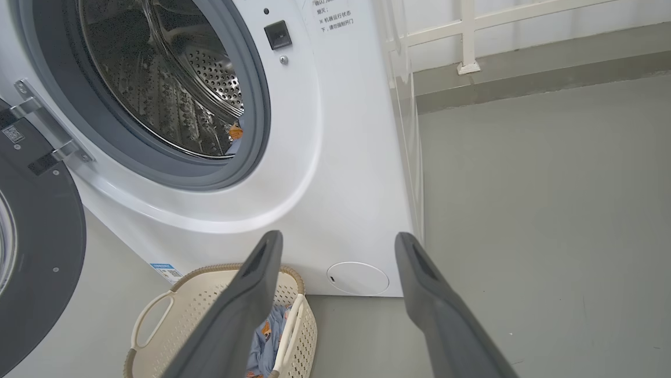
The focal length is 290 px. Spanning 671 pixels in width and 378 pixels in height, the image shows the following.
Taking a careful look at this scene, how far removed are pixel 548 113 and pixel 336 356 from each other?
2.694 feet

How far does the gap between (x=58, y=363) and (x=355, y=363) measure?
2.404ft

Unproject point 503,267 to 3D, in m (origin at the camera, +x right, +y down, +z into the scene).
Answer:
(0.299, 0.139, 0.499)

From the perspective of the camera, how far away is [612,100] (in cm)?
73.0

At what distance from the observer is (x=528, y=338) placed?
1.335 ft

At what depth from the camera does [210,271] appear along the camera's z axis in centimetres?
53.2

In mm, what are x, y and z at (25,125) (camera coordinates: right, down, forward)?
(-442, -90, 374)

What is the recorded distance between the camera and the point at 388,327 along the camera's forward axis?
48.1 centimetres

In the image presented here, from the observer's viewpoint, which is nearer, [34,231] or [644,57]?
[34,231]

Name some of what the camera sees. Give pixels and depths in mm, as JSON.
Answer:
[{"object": "black door", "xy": [46, 239], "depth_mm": 391}]

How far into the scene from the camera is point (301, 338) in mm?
401

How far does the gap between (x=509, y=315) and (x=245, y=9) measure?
541 millimetres

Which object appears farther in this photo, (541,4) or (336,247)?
(541,4)

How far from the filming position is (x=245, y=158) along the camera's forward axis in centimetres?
37.3

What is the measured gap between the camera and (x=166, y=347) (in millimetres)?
486

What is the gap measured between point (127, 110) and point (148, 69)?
0.20 metres

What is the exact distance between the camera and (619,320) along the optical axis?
0.39 metres

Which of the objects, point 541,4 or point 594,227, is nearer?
point 594,227
